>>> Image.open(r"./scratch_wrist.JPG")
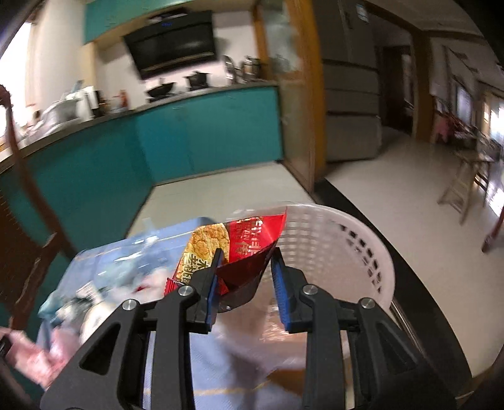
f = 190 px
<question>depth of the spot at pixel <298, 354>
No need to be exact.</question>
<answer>15 cm</answer>
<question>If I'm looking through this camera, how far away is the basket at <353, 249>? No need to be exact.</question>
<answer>29 cm</answer>
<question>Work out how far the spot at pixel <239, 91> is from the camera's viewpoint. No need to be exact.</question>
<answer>145 cm</answer>
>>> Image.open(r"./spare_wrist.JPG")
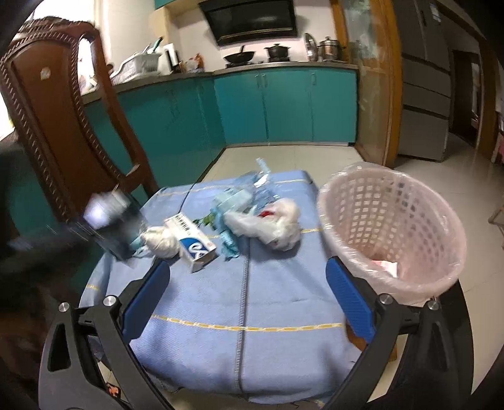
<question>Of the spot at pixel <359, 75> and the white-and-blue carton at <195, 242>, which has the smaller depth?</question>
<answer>the white-and-blue carton at <195, 242></answer>
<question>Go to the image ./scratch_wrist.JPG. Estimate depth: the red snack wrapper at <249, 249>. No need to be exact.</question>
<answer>12 cm</answer>
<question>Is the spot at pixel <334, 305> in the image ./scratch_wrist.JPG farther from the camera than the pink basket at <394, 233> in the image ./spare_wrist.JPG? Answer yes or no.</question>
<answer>no</answer>
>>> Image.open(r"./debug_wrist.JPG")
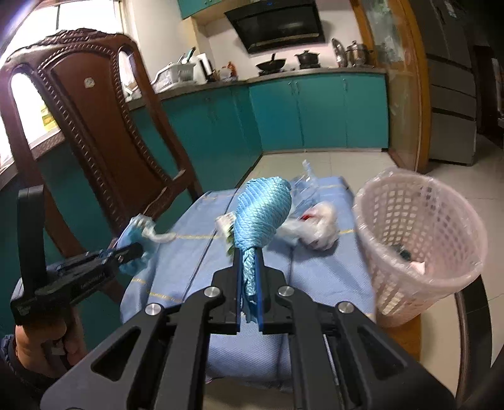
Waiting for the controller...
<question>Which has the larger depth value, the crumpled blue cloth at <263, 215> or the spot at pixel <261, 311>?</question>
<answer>the crumpled blue cloth at <263, 215></answer>
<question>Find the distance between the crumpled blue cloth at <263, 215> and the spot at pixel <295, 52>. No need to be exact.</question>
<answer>222 cm</answer>
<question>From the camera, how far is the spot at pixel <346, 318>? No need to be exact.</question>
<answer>6 cm</answer>
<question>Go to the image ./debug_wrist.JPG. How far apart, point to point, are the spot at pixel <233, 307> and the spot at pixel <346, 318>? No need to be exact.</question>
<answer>5 cm</answer>
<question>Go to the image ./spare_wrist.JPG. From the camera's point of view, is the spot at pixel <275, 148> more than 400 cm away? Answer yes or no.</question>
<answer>no</answer>
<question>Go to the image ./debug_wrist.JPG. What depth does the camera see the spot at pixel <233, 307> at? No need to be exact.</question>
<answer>7 cm</answer>
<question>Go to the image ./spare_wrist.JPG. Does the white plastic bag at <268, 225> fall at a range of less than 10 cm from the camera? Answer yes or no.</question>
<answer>no</answer>
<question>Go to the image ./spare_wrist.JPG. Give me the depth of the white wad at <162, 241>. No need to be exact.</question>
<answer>28 cm</answer>
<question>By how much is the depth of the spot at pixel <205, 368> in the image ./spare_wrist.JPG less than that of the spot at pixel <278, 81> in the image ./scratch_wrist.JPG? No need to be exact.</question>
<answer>129 cm</answer>
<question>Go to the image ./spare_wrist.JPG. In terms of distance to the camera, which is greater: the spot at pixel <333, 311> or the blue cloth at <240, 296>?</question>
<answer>the blue cloth at <240, 296></answer>
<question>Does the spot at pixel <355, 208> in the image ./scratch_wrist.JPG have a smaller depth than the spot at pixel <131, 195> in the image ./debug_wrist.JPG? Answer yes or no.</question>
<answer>no</answer>
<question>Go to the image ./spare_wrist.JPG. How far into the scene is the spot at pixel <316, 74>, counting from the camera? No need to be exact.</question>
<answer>130 cm</answer>
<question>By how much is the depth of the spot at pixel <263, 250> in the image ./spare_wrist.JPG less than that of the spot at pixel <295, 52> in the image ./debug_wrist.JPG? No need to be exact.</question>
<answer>128 cm</answer>
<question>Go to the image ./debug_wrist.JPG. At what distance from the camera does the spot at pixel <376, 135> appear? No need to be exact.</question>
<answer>142 cm</answer>
